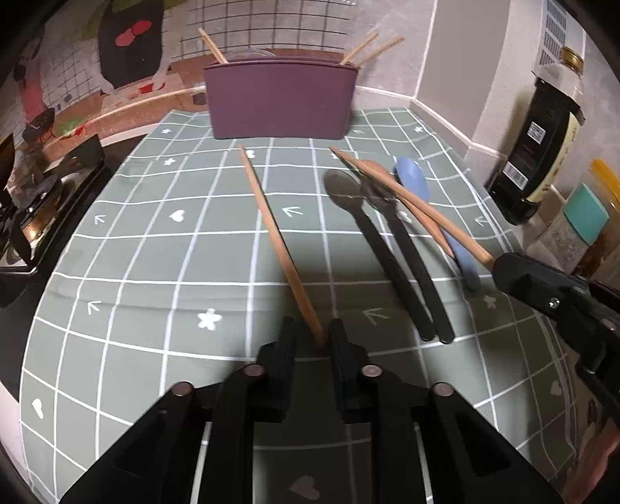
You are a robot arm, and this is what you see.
> From this vantage point, how far off is the desk at (x=116, y=271)? (in meters)
0.138
> So which is further, the spot at (x=427, y=404) or the spot at (x=458, y=345)?
spot at (x=458, y=345)
> depth check: the spot at (x=152, y=327) beyond the spot at (x=230, y=138)? (Y/N)
N
> Which is nearer to the camera, would you say: the spot at (x=452, y=113) or the spot at (x=311, y=279)?
spot at (x=311, y=279)
> Tell me if the spot at (x=371, y=368) is beyond 0.17 m from the camera. (Y/N)
N
> The spot at (x=371, y=368) is how far from the desk at (x=116, y=271)? (in meters)
0.184
